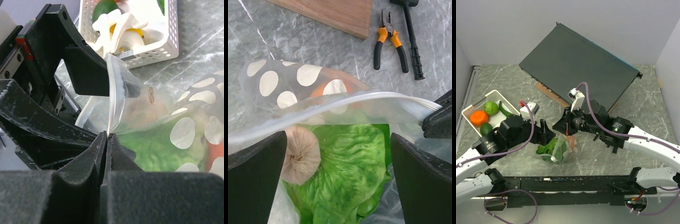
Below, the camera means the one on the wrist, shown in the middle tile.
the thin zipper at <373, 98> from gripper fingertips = 58 mm
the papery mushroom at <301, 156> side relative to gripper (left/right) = left
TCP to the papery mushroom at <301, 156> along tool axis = 7 mm
